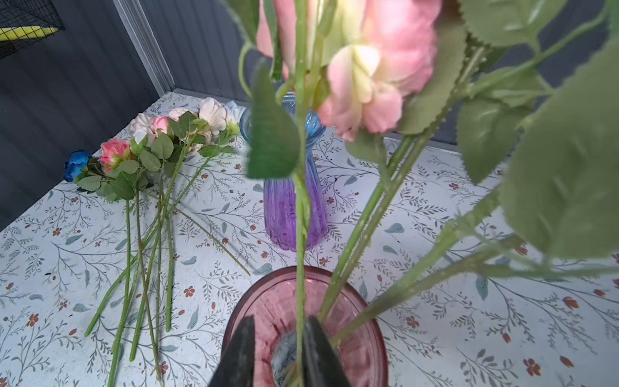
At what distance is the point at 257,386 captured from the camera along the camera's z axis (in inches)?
6.79

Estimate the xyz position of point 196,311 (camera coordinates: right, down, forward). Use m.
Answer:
(-0.172, 0.166, 0.378)

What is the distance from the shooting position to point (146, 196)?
0.514m

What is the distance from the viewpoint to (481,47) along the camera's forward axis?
0.306 ft

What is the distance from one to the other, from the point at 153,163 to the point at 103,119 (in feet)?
1.053

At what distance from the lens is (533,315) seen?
1.233 feet

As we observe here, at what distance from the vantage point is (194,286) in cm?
40.0

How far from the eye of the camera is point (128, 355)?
13.58 inches

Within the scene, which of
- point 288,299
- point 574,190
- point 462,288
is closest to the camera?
point 574,190

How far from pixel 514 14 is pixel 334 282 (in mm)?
145

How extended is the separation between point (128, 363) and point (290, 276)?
0.323 m

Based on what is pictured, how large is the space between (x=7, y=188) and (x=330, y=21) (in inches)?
31.31

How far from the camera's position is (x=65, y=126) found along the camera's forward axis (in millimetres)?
569

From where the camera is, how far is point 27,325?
0.366 m

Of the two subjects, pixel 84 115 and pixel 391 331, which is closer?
pixel 391 331

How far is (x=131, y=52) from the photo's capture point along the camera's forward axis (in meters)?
0.673

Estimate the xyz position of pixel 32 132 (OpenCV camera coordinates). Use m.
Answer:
(-0.629, -0.128, 0.512)

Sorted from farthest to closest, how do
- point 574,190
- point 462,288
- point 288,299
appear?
point 462,288
point 288,299
point 574,190

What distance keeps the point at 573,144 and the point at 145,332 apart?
0.469m

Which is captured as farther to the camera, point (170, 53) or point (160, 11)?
point (170, 53)

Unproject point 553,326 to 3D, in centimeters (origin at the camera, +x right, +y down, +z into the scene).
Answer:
(29.9, 15.4, 36.8)

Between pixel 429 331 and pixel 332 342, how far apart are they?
242 mm
